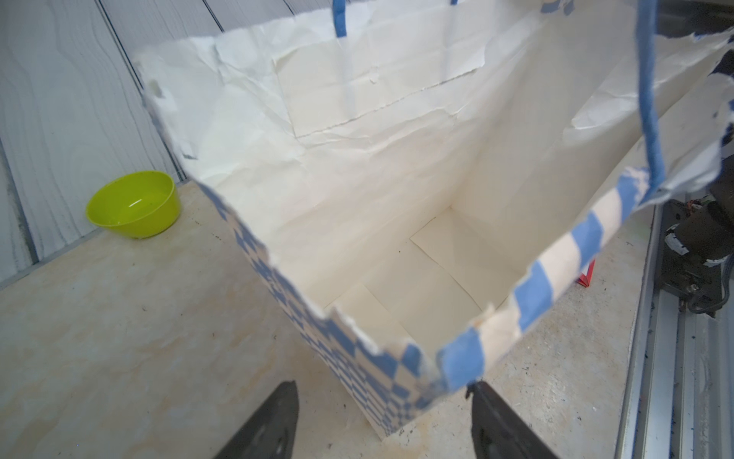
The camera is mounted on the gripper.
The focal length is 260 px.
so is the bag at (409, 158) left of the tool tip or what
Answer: No
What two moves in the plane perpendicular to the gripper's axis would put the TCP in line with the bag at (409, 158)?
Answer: 0.030 m right, 0.047 m up
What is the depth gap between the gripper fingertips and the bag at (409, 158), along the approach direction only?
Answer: 0.177 m
